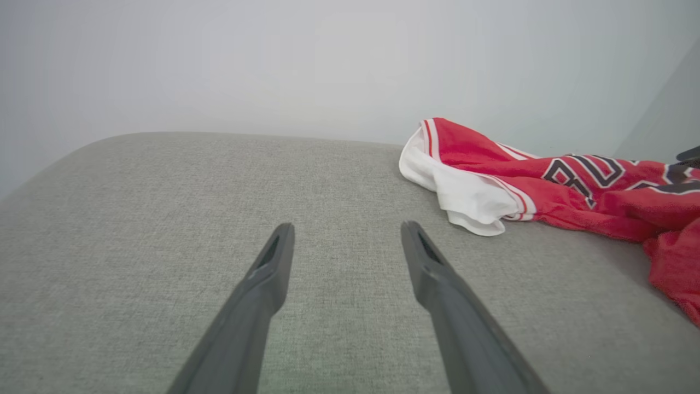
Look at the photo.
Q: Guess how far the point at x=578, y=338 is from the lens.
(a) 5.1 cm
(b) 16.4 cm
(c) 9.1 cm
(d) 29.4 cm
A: (b)
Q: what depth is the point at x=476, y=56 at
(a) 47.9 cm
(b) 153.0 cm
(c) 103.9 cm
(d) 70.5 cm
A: (a)
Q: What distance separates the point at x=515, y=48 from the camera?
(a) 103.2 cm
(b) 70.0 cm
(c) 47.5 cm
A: (c)
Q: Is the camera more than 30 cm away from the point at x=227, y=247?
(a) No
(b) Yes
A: (a)
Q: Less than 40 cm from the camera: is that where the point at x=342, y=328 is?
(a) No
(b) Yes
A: (b)
